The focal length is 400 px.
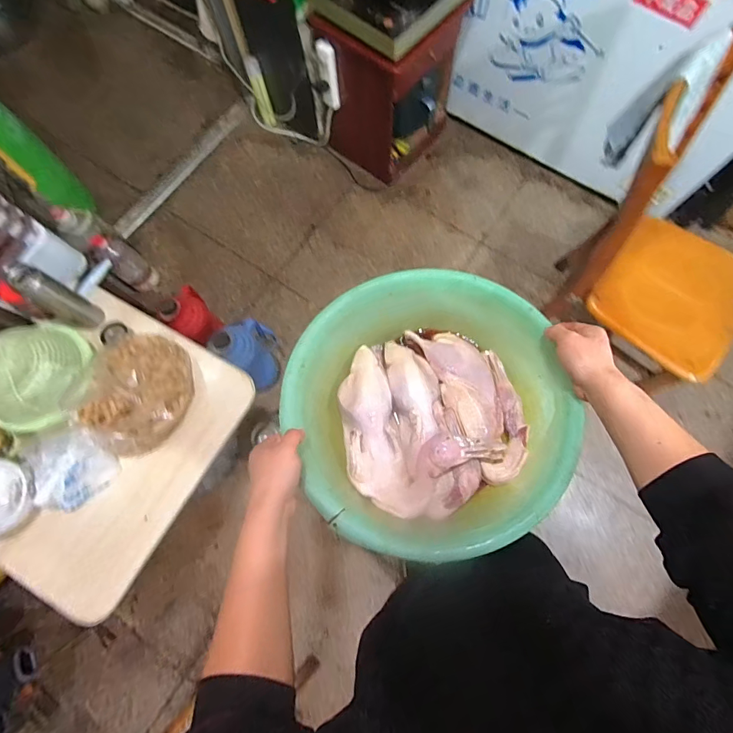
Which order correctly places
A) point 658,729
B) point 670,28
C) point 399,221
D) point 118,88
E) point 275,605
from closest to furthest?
point 658,729, point 275,605, point 670,28, point 399,221, point 118,88

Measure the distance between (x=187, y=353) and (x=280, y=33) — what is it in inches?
46.39

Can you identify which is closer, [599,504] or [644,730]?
[644,730]

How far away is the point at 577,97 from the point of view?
4.461 feet

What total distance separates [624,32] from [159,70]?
6.667 ft

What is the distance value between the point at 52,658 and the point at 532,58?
251.3 cm

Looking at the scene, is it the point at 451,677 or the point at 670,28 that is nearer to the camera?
the point at 451,677

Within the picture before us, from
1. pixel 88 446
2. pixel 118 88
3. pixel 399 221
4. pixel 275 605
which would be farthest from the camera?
pixel 118 88

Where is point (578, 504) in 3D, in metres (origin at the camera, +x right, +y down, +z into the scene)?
(0.745, 0.484, 1.361)

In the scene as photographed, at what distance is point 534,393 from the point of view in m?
0.620

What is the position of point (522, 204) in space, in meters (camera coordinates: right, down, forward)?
(0.703, -0.724, 1.723)

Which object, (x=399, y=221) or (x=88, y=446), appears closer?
(x=88, y=446)

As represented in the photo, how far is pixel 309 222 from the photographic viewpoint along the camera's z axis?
5.525 ft

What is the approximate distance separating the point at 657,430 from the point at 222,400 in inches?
34.39

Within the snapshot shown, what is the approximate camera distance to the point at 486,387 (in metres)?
0.634

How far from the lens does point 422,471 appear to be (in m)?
0.593

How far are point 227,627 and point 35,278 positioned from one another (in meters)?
0.836

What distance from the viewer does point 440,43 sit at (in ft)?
4.225

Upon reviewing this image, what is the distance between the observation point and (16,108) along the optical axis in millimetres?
1960

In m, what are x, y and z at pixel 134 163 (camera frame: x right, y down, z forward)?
(-1.078, -0.950, 1.889)

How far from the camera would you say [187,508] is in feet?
4.653

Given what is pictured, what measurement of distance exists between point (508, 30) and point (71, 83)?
6.857ft

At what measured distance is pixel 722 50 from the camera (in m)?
0.697
